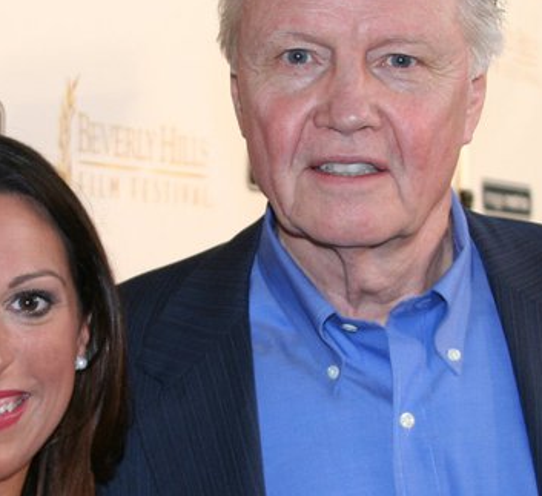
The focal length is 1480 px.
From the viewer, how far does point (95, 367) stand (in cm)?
214

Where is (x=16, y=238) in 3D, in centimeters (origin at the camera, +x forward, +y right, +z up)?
(199, -34, 1)

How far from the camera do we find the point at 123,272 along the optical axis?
3.32 metres

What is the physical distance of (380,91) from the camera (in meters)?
2.10

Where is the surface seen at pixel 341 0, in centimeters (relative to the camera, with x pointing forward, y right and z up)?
(211, 10, 35)

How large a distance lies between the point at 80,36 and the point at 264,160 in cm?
109

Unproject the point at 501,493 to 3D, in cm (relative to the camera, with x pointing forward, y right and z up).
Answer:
(204, 32, -34)

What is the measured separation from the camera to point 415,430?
6.69 ft

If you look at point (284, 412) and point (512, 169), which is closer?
point (284, 412)

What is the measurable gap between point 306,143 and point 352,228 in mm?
141

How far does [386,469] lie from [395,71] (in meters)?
0.56

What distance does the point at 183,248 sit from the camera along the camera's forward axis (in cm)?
350

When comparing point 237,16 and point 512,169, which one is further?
point 512,169

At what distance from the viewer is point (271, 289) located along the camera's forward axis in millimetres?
2205

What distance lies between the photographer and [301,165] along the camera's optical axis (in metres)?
2.11

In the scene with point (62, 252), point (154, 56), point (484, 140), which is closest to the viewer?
point (62, 252)

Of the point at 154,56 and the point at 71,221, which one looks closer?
the point at 71,221

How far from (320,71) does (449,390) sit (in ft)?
1.60

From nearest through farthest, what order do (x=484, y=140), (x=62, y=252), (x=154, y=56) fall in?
(x=62, y=252) → (x=154, y=56) → (x=484, y=140)

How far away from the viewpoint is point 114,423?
2.11 metres

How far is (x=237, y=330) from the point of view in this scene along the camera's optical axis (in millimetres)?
2108

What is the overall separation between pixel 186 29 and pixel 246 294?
1.44 m

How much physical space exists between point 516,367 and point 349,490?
1.01 feet
